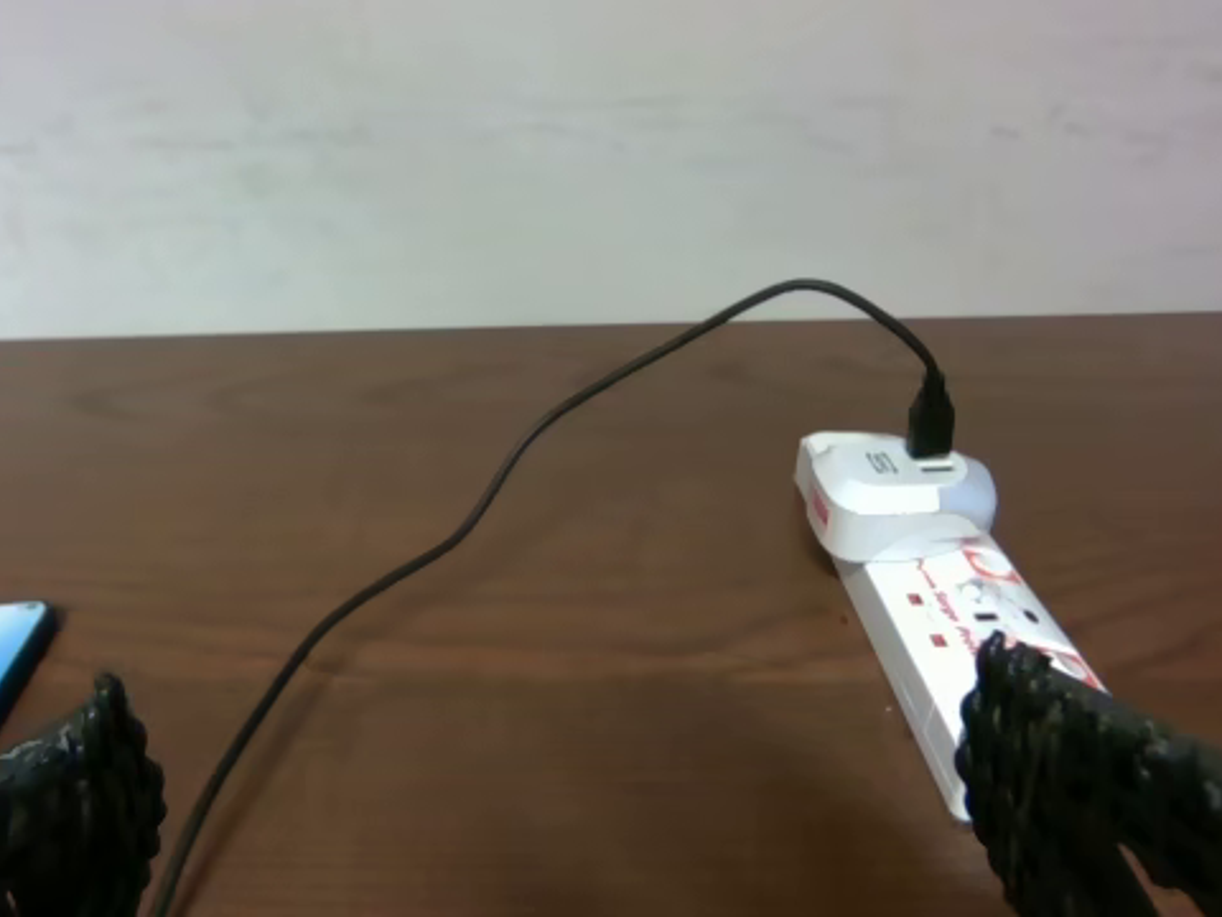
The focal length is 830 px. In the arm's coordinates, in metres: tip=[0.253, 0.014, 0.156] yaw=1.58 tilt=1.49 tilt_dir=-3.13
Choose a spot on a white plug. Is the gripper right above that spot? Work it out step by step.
White plug: at (894, 508)
Where the gripper would land: below the picture
Gap right in the picture ≈ 0.137 m
Gap up in the picture ≈ 0.206 m
Picture right, in the arm's axes = (cos(yaw), sin(yaw)) = (cos(1.58), sin(1.58)) = (-0.009, 1.000)
Picture up, in the arm's axes = (-sin(yaw), cos(yaw)) = (-1.000, -0.009)
Move = gap right * picture right + gap up * picture up = 0.137 * (-0.009, 1.000) + 0.206 * (-1.000, -0.009) = (-0.207, 0.135) m
Target = tip + move = (0.253, 0.014) + (-0.207, 0.135) = (0.046, 0.149) m
Distance to move = sqrt((-0.207)^2 + 0.135^2) = 0.247 m
Lined up (within 0.02 m)? 0.247 >= 0.02, so no
